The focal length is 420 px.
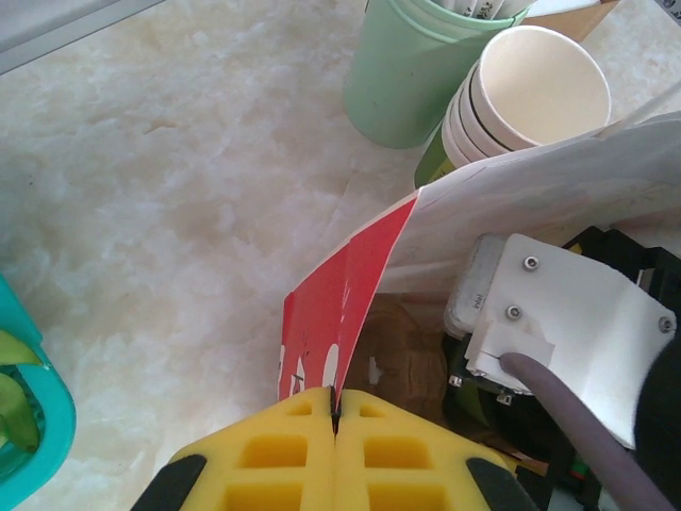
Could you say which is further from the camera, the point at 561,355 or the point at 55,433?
the point at 55,433

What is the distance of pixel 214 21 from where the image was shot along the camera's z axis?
41.0 cm

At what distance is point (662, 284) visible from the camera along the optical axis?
0.154m

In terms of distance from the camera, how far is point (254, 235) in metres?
0.361

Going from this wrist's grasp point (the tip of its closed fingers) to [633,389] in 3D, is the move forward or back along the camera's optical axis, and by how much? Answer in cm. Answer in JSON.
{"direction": "forward", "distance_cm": 3.9}

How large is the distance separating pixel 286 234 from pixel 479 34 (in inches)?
8.18

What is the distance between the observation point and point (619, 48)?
1.614ft

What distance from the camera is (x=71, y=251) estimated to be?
333mm

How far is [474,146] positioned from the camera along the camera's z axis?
27.1 centimetres

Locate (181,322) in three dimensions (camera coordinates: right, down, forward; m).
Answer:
(-0.121, 0.050, 0.333)

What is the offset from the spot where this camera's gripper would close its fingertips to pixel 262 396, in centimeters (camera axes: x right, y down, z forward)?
(-5.7, 7.4, 23.5)

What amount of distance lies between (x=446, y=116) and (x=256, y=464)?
0.900ft

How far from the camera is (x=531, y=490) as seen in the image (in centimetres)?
16.0

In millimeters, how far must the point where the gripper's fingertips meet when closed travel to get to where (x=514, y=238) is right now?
99

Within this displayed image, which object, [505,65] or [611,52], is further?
[611,52]

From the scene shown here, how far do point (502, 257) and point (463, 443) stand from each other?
0.099 meters

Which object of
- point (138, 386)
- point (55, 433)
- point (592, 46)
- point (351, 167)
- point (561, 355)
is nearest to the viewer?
point (561, 355)

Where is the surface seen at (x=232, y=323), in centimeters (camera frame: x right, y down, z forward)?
(-8.2, 5.2, 33.9)

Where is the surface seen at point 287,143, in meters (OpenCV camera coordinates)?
(-0.042, -0.107, 0.389)

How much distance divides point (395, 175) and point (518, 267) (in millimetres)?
261

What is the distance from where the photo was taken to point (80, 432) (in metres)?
0.301

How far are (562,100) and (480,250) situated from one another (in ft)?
0.622

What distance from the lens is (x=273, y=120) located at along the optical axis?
39.2 cm

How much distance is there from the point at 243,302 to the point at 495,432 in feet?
0.682

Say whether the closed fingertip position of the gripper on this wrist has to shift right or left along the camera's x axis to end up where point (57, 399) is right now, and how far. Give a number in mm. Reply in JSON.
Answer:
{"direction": "left", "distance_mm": 142}

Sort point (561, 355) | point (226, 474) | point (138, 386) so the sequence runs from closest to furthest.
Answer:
point (226, 474) < point (561, 355) < point (138, 386)

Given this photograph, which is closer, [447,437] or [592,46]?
[447,437]
